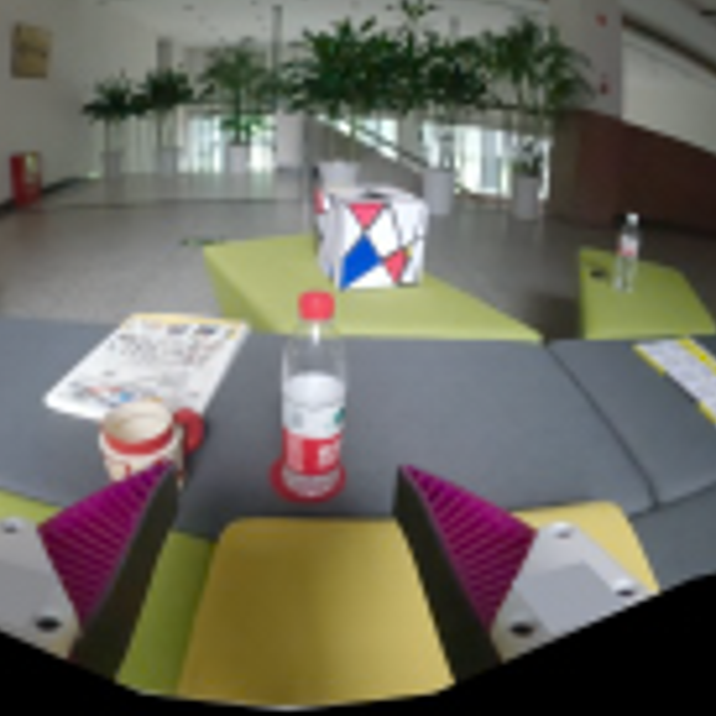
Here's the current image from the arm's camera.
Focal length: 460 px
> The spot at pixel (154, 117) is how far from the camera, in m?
5.468 m.
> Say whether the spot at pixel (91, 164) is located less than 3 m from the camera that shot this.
No.
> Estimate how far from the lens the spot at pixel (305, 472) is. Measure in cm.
48.6 cm.
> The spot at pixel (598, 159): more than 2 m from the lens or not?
Yes.
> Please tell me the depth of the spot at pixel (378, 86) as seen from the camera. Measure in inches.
129.0 in.
